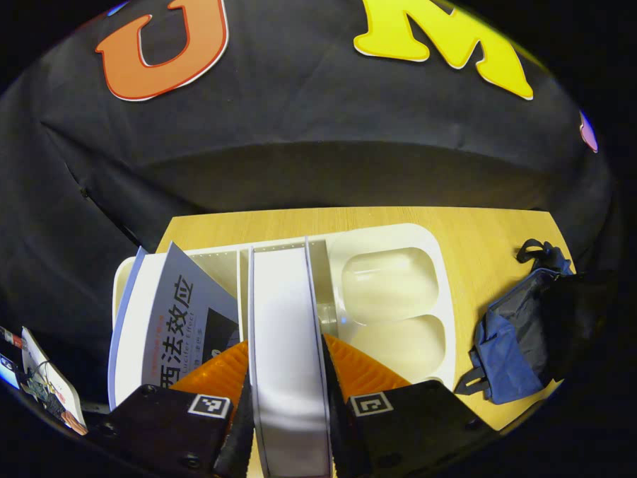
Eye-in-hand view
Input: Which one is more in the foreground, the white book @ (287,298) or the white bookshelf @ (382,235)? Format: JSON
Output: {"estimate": "white book"}
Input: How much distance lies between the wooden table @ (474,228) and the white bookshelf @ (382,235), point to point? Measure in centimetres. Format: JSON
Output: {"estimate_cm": 37.6}
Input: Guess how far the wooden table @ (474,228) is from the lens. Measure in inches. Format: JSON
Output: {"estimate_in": 16.5}
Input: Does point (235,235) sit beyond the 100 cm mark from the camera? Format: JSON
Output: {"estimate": false}
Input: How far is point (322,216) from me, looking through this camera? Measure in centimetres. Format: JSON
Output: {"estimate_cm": 45.0}
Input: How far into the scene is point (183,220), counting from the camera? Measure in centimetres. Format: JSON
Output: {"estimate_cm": 48.5}
